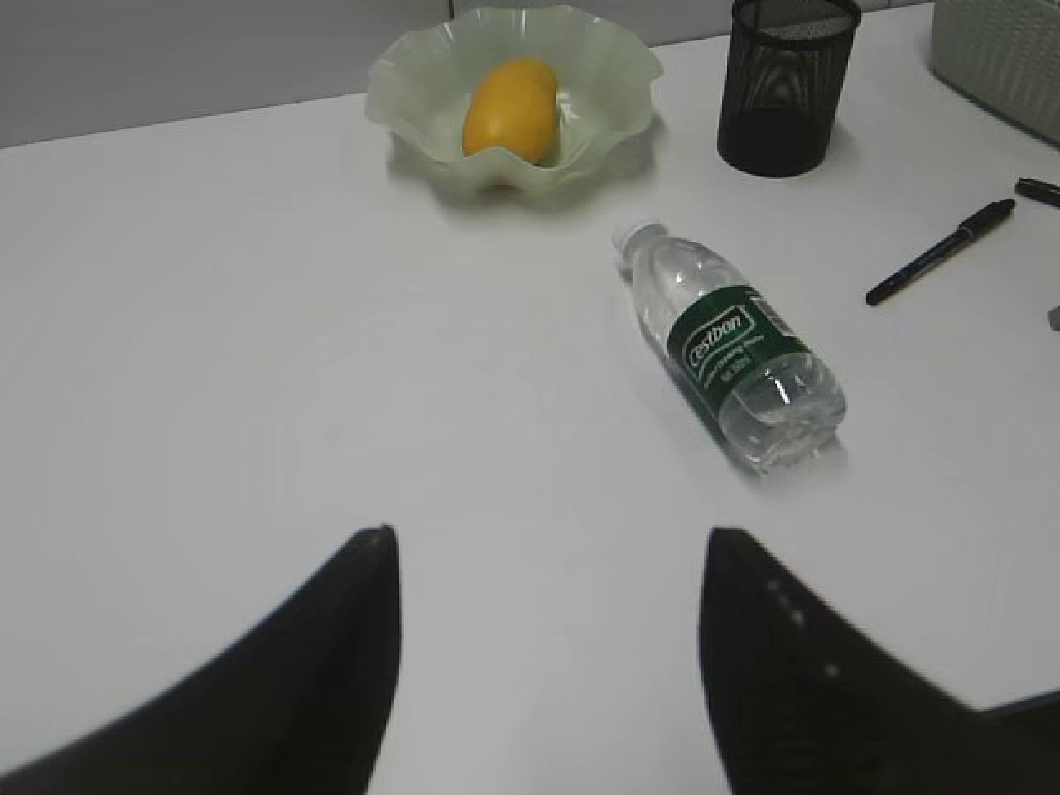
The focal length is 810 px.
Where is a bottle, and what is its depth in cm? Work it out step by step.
Location: (774, 401)
Opposite edges: (676, 369), (765, 302)
Size in pixels = sqrt((765 - 676)^2 + (369 - 302)^2) = 111 px
True size ≈ 5.7 cm
Depth = focal length * true size / size in pixels = 810 * 5.7 / 111 = 41.6 cm
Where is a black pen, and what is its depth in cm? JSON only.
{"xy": [973, 227], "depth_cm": 51.9}
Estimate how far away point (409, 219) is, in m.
0.569
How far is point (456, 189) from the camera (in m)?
0.589
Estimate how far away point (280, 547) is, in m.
0.402
